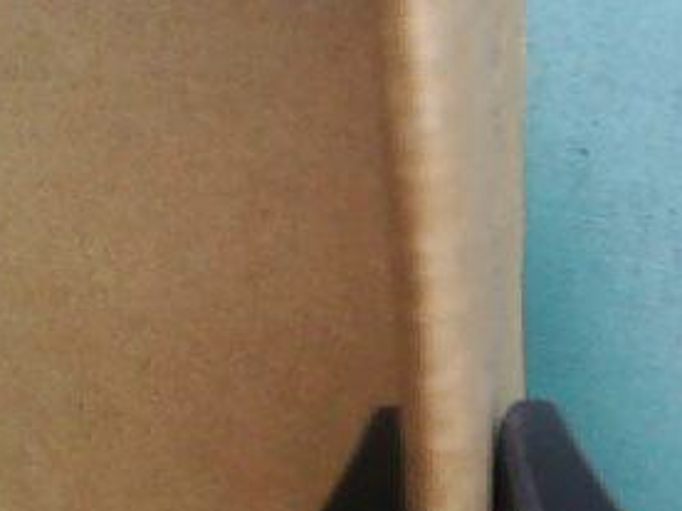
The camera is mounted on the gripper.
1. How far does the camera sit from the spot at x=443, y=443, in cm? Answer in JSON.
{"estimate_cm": 9.5}
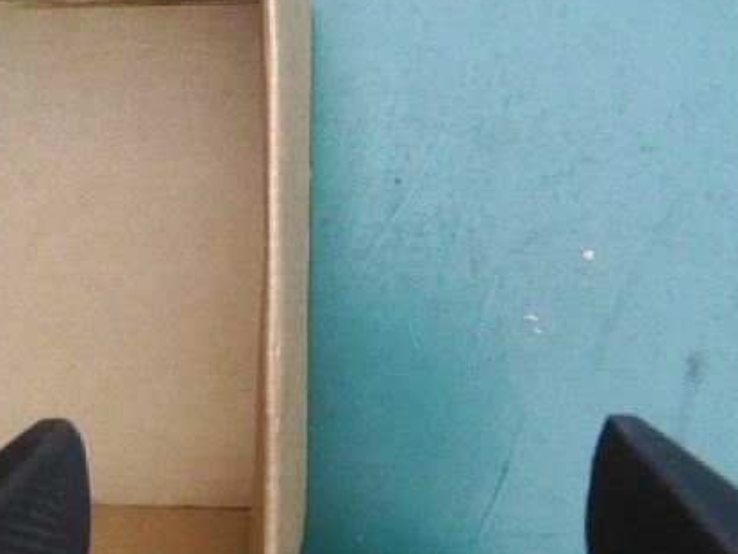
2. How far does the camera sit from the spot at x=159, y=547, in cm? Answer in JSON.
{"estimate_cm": 27.3}
